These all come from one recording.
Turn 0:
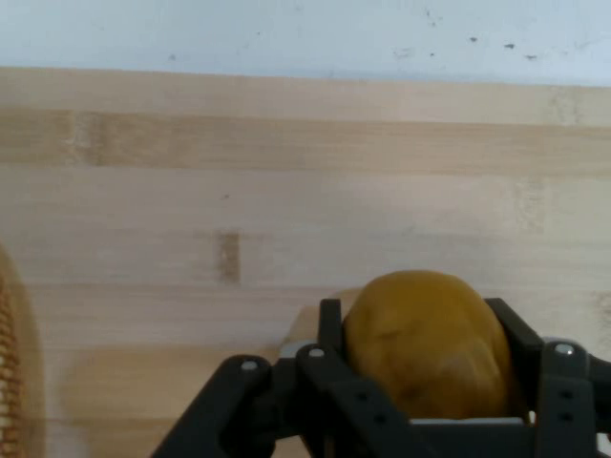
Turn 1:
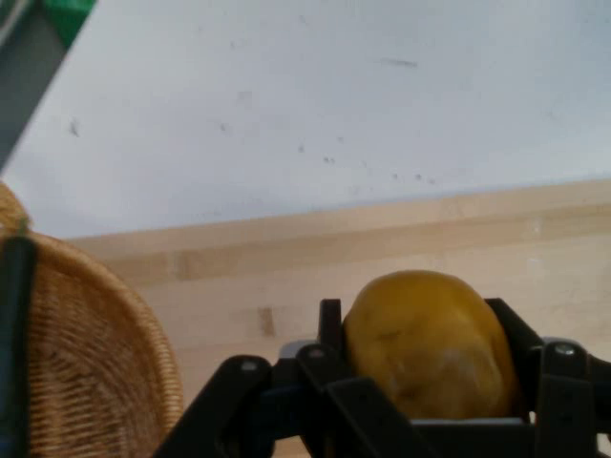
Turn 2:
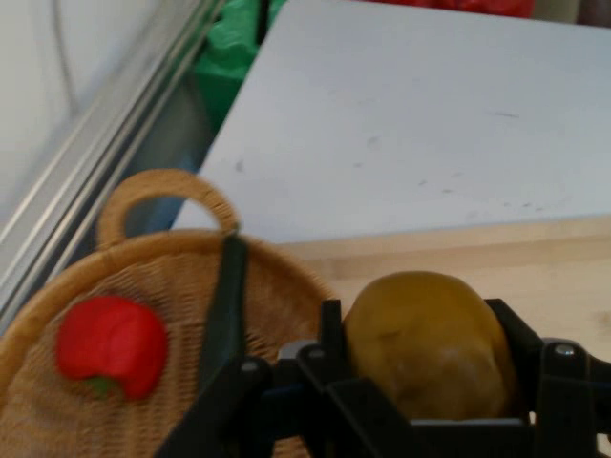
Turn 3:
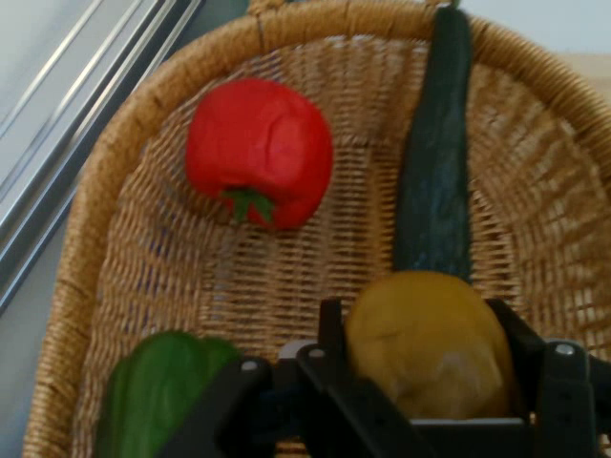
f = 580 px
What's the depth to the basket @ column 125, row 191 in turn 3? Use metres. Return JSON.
{"value_m": 0.301}
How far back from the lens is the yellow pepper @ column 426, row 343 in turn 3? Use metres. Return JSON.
{"value_m": 0.144}
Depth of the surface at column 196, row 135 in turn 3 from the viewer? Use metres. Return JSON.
{"value_m": 0.290}
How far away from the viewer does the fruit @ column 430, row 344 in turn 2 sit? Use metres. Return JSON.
{"value_m": 0.144}
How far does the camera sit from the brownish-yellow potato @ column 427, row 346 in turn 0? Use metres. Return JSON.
{"value_m": 0.145}
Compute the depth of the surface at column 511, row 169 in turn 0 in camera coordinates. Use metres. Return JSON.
{"value_m": 0.243}
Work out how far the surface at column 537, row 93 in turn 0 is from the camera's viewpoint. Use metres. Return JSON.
{"value_m": 0.254}
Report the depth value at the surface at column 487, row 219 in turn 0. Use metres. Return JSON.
{"value_m": 0.235}
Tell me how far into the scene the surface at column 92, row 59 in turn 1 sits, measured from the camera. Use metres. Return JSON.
{"value_m": 0.524}
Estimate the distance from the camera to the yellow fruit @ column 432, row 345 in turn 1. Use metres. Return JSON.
{"value_m": 0.144}
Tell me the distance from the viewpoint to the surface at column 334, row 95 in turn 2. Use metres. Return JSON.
{"value_m": 0.659}
